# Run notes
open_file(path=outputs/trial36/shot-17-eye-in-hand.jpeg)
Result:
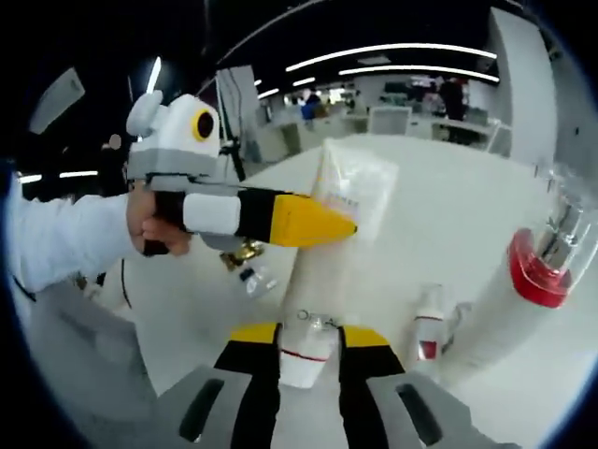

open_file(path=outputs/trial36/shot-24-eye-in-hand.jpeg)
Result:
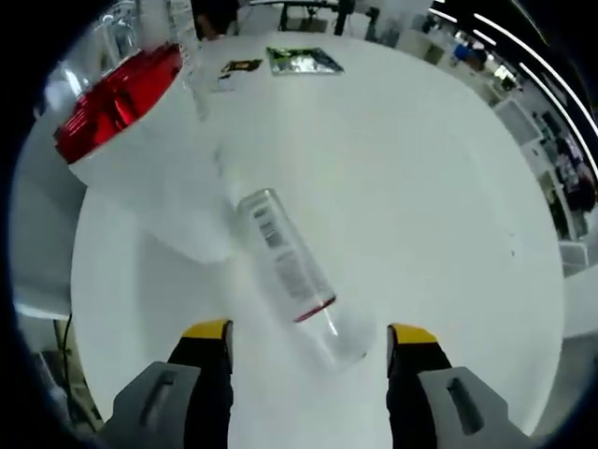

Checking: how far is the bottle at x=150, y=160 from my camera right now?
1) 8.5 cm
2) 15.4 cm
2
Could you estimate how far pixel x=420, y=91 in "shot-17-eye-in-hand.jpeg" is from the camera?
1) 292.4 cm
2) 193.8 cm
1
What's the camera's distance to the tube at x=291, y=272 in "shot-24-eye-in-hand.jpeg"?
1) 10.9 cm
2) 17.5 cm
1
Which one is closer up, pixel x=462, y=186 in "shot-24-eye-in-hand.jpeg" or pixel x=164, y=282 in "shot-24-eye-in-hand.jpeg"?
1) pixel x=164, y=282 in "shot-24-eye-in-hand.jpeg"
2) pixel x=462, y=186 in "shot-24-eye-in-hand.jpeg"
1
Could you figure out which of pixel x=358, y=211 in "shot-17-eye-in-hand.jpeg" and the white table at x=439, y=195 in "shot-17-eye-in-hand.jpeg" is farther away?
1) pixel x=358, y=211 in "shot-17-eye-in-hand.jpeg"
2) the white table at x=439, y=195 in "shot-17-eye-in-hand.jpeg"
2
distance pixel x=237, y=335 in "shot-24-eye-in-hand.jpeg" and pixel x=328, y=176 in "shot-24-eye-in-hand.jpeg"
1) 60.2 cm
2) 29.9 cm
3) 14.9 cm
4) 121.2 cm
3
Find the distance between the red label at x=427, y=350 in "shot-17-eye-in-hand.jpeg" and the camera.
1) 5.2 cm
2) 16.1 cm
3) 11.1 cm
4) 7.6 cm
3
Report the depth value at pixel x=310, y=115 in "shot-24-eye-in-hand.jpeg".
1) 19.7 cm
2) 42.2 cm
1
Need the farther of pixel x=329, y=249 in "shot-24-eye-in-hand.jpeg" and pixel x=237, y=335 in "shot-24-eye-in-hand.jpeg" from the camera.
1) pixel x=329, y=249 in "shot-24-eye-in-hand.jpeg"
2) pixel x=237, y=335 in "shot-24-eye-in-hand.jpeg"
1
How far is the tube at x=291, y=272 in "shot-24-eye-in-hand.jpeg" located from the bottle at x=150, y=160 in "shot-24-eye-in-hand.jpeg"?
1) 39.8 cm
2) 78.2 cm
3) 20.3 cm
3
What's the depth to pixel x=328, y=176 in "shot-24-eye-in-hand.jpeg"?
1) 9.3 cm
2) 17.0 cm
2
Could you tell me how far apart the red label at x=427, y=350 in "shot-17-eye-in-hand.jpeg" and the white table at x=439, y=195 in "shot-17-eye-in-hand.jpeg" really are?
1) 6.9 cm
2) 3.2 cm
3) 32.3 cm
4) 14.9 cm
3
